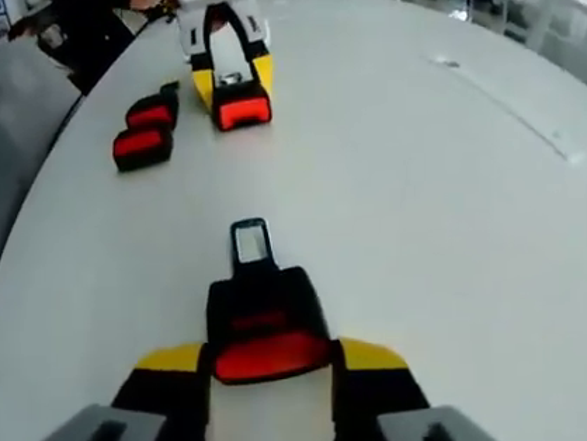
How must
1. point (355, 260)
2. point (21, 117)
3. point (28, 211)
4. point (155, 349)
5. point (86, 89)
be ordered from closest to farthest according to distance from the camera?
point (155, 349) < point (355, 260) < point (28, 211) < point (21, 117) < point (86, 89)

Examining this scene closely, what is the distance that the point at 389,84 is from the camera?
0.33 m

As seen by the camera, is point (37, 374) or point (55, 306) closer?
point (37, 374)

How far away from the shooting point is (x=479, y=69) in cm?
39.3

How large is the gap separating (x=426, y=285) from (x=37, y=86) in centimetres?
57.8

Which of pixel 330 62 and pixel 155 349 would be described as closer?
pixel 155 349

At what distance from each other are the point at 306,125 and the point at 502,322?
223 millimetres

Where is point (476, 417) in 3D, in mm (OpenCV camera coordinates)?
(92, 94, 99)

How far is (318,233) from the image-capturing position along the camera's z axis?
180mm

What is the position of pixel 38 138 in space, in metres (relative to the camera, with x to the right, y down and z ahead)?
(-0.370, -0.121, 0.303)

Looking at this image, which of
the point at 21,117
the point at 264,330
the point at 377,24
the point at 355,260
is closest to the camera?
the point at 264,330

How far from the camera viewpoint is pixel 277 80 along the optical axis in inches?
13.62

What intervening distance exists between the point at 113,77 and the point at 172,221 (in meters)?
0.50

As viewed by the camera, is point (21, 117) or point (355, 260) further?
point (21, 117)

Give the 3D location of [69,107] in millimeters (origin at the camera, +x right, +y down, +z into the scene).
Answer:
(-392, -203, 388)

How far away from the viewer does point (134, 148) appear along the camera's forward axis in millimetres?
217

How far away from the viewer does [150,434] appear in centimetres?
4.8

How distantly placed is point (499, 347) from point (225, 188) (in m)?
0.21

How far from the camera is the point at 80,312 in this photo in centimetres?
14.4

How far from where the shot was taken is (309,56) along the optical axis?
41.1 centimetres

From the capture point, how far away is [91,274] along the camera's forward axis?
0.536 ft

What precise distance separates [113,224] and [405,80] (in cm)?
36.8
